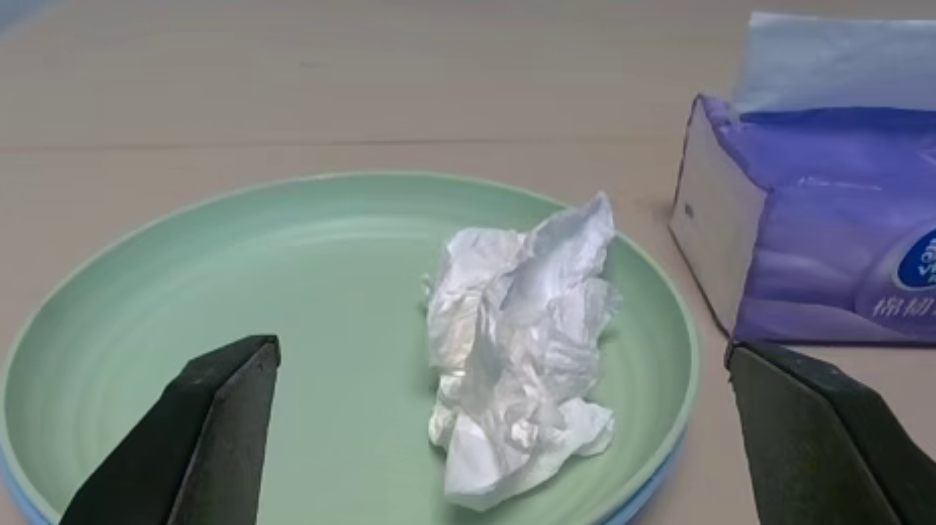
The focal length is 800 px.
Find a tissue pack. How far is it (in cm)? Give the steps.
Location: (880, 188)
Edges: (873, 21), (873, 340)
Span in pixels = 340 − 21 = 319 px
Actual span ≈ 10.0 cm
Distance from the camera = focal length × actual span ÷ span in pixels = 800 × 10.0 ÷ 319 = 25.1 cm
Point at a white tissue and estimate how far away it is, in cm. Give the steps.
Location: (520, 303)
Edges: (432, 354), (597, 351)
Span in pixels = √((597 − 432)² + (354 − 351)²) = 165 px
Actual span ≈ 4.2 cm
Distance from the camera = focal length × actual span ÷ span in pixels = 800 × 4.2 ÷ 165 = 20.4 cm
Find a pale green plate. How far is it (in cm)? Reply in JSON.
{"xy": [318, 263], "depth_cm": 28.7}
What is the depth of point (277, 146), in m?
0.427
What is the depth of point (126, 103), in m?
0.491
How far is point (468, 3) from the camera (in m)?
0.756
